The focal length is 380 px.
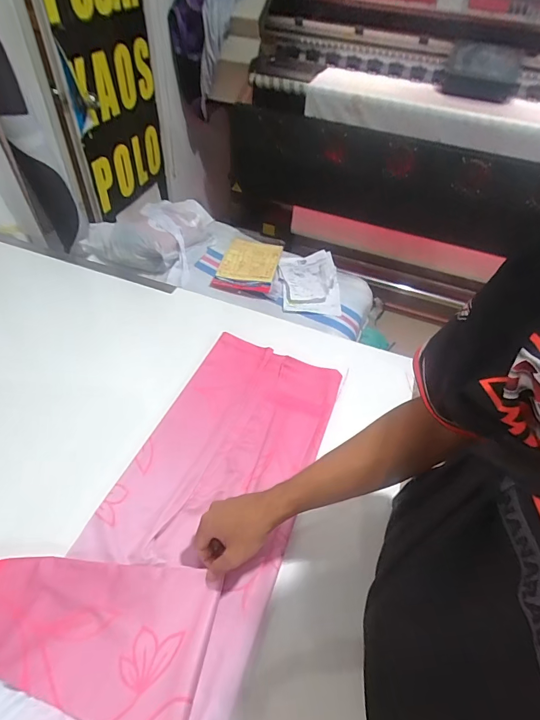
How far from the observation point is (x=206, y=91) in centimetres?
203.1

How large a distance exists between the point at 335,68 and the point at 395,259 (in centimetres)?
90.8

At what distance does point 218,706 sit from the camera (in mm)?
433

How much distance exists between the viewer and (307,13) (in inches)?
68.47

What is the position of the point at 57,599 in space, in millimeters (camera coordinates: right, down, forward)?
(-274, 309, 486)

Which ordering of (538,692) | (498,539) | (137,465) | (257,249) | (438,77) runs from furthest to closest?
(438,77) → (257,249) → (137,465) → (498,539) → (538,692)

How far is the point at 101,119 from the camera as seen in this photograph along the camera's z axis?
163.0cm

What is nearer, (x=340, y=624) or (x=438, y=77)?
(x=340, y=624)

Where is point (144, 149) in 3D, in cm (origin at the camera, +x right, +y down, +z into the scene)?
(-66.6, -111.7, 200.1)

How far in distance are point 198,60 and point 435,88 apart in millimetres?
1118

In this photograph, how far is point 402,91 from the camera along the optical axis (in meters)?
1.566

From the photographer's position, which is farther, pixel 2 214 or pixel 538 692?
pixel 2 214

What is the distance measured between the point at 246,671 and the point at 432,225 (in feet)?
5.313

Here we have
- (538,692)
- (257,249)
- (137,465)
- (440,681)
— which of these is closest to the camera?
(538,692)

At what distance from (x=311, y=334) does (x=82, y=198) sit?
1.265 m

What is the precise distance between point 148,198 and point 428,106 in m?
1.414

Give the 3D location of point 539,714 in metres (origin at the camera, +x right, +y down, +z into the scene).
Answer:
(0.132, 0.173, 0.184)

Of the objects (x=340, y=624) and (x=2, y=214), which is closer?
(x=340, y=624)

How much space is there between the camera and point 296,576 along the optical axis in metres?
0.534

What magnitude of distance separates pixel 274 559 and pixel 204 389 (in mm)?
325

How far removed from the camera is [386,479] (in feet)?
1.534

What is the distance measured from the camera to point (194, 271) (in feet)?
3.567

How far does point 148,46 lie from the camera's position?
199.4 centimetres
